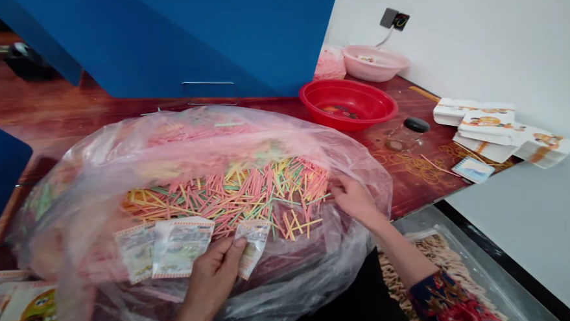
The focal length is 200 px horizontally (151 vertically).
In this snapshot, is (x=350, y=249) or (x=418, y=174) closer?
(x=350, y=249)

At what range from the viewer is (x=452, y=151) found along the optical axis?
0.595 m

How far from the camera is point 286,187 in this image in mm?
455

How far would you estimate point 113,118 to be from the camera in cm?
61.2

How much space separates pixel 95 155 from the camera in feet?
1.250

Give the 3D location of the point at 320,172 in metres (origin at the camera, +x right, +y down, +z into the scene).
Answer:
(0.085, 0.036, 0.464)

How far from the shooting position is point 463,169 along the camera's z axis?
52.8cm

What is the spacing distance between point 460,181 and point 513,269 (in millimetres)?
1038

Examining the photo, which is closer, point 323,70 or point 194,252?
point 194,252

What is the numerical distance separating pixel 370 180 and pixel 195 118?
1.475ft

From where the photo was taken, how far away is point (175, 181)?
0.408 metres

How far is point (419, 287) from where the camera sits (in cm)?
26.0

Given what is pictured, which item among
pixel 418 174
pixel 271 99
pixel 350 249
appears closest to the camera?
pixel 350 249

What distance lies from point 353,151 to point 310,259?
27.9 cm

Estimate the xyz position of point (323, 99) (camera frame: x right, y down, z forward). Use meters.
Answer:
(0.139, -0.287, 0.693)

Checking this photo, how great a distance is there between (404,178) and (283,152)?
0.336m

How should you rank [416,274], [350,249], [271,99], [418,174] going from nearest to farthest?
[416,274], [350,249], [418,174], [271,99]

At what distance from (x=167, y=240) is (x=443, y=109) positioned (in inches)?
36.83

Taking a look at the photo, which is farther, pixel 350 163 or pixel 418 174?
pixel 418 174

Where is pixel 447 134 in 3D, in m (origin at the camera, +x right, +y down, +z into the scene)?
(0.595, -0.127, 0.671)

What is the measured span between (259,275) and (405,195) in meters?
0.383

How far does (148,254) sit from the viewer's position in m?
0.356

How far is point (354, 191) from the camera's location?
0.356 meters
